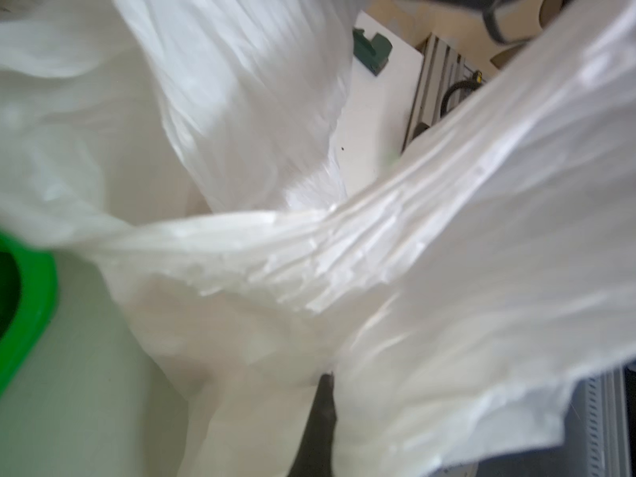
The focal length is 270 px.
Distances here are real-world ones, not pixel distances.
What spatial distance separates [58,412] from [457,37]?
779mm

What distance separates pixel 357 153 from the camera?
40.7 cm

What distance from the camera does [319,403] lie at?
0.077 m

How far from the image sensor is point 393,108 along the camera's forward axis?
1.475ft

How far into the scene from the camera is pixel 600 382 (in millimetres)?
462

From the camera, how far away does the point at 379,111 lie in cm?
43.9

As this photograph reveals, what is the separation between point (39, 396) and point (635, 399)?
0.948 metres

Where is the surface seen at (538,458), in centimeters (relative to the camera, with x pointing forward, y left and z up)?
(39.0, -34.8, -32.3)

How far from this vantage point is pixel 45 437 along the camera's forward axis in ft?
0.818

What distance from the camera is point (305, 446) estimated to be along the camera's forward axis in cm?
6.3

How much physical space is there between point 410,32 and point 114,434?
0.739 metres

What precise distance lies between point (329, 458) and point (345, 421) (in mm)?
13

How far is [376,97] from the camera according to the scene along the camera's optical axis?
0.443 m

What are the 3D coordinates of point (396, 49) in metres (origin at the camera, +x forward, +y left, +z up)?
(0.483, -0.147, 0.328)

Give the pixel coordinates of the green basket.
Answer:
(33, 314)
